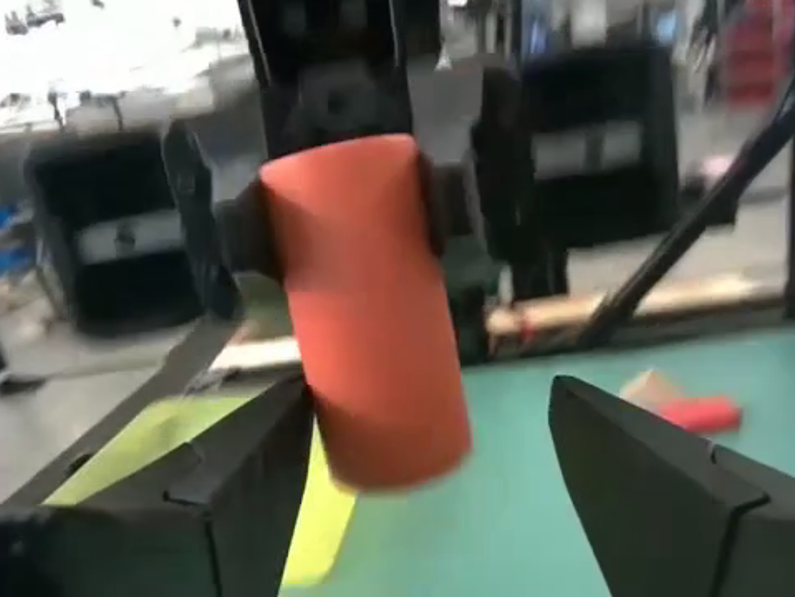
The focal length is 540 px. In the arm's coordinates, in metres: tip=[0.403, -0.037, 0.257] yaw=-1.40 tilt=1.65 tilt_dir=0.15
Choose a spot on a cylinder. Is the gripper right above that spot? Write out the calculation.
Cylinder: at (365, 317)
Going straight down, the gripper lands at: (435, 396)
Error right in the image ~ -0.010 m
Error up in the image ~ -0.010 m, ignoring height (the point only appears above the landing spot because of the viewpoint)
Image right, in the arm's axes = (cos(yaw), sin(yaw)) = (cos(-1.40), sin(-1.40)) = (0.170, -0.985)
Image up, in the arm's axes = (-sin(yaw), cos(yaw)) = (0.985, 0.170)
Move = error right * image right + error up * image up = -0.010 * (0.170, -0.985) + (-0.010) * (0.985, 0.170) = (-0.012, 0.008) m
New position = tip + move = (0.403, -0.037) + (-0.012, 0.008) = (0.391, -0.029) m
Distance to move = sqrt((-0.012)**2 + 0.008**2) = 0.014 m
Lined up (within 0.02 m)? 0.014 < 0.02, so yes
